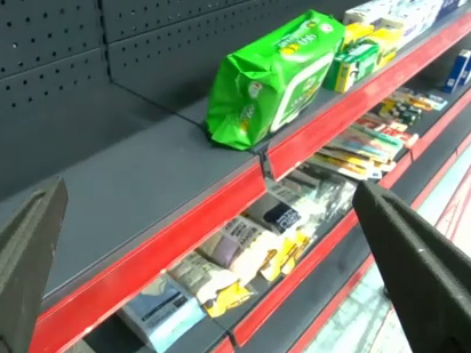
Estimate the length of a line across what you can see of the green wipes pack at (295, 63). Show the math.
Real span ≈ 20.3 cm
Edge pixels: (206, 122), (343, 32)
Span in the image = √((343 − 206)² + (122 − 32)²) = 164 px
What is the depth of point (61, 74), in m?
0.565
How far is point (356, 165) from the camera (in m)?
1.080
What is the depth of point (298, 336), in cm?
113.9
